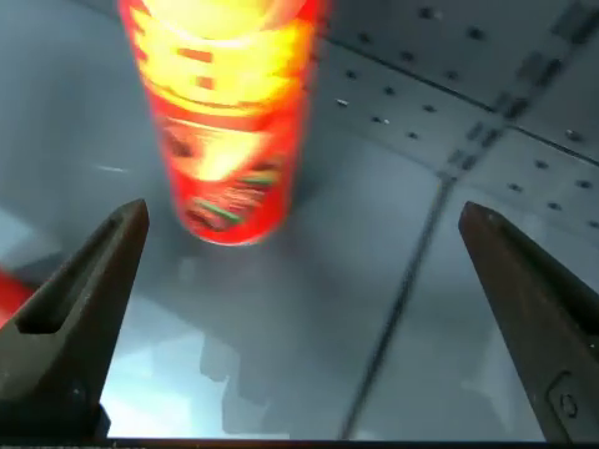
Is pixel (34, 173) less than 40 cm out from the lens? Yep.
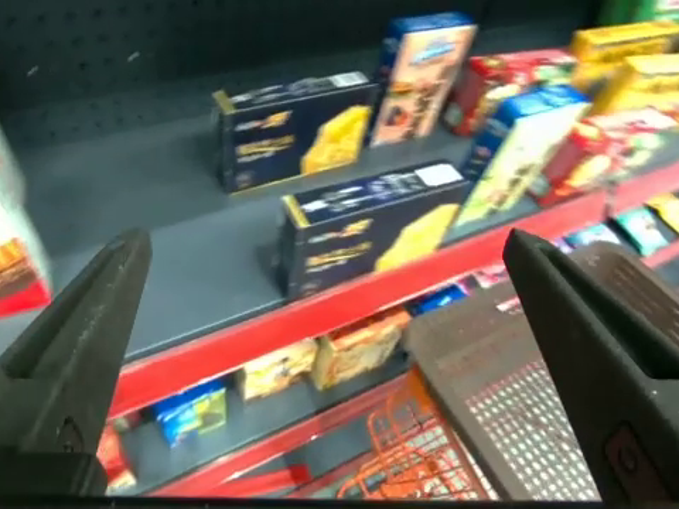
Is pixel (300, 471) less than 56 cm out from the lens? Nope.
